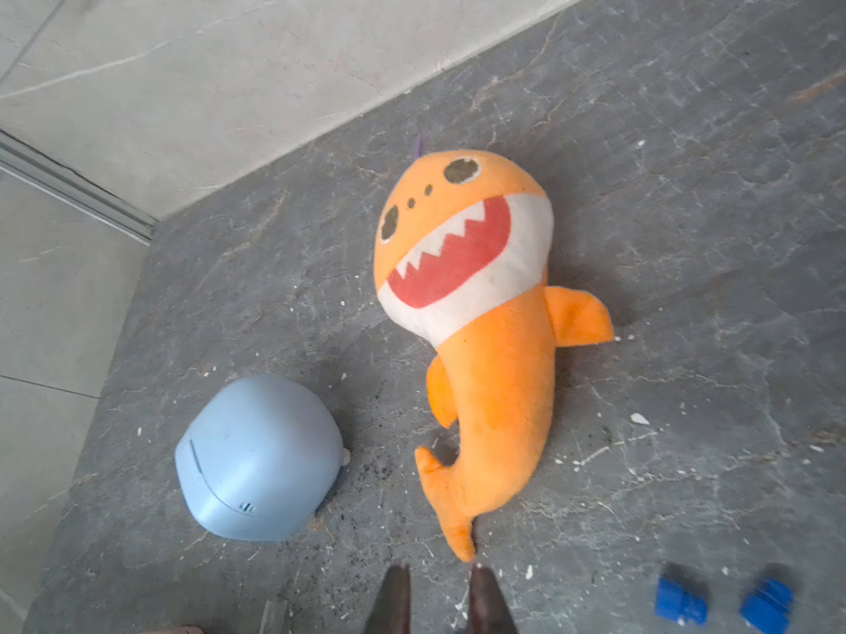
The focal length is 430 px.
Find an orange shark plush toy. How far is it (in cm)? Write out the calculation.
Pixel: (467, 221)
Endpoints: (457, 151), (532, 474)
Apparent size = √((532 - 457)² + (474 - 151)²) = 332 px
Actual size ≈ 17.8 cm
Depth = focal length × actual size / apparent size = 430 × 17.8 / 332 = 23.1 cm
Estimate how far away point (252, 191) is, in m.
0.577
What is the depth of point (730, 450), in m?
0.213
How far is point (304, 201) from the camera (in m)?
0.498
